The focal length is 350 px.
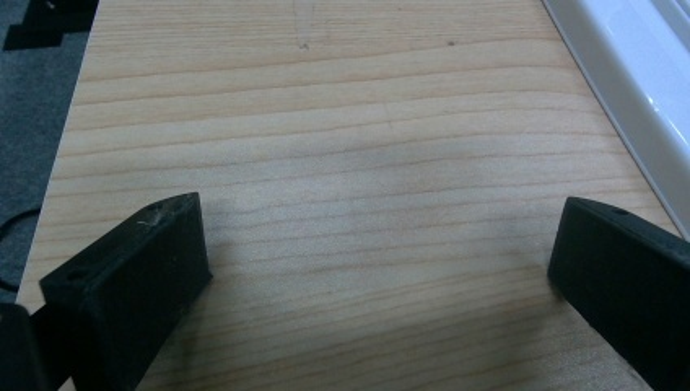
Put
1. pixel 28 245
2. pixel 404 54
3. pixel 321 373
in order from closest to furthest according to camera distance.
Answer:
pixel 321 373 < pixel 404 54 < pixel 28 245

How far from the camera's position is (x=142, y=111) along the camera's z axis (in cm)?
11.8

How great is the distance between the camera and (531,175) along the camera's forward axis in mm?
108

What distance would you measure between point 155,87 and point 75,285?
0.091 m

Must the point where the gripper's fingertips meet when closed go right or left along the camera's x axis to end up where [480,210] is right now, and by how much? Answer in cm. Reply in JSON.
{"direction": "right", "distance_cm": 3.0}

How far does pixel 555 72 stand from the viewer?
12.6 cm

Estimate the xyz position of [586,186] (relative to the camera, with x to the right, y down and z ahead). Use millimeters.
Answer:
(73, -3, 106)

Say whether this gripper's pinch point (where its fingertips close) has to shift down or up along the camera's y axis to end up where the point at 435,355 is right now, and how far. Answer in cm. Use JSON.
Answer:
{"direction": "down", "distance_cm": 3.2}

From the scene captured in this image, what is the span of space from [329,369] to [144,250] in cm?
5.1

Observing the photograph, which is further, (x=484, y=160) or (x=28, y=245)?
(x=28, y=245)

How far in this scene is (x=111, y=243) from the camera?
2.48 inches

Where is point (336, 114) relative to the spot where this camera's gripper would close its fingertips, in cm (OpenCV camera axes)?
(-1.3, -3.4, 0.4)

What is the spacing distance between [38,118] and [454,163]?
3.748 ft

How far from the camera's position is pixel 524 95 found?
12.1 centimetres

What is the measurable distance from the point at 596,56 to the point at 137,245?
0.156 m

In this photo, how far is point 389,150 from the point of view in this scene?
11.2 centimetres

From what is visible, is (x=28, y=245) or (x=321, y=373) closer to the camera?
(x=321, y=373)

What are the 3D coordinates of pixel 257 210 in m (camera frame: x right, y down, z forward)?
(-0.025, 0.004, 0.103)

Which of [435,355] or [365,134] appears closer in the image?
[435,355]

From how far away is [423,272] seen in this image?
95 millimetres

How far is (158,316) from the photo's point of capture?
0.067 metres

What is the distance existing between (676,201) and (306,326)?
0.114 meters

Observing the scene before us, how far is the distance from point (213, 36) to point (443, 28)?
0.087 meters

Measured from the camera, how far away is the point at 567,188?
0.349ft

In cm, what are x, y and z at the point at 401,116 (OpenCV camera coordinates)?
(1.9, -2.6, 11.7)

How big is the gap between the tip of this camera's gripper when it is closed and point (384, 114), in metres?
0.035

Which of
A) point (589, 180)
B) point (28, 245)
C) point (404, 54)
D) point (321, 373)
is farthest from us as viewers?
point (28, 245)
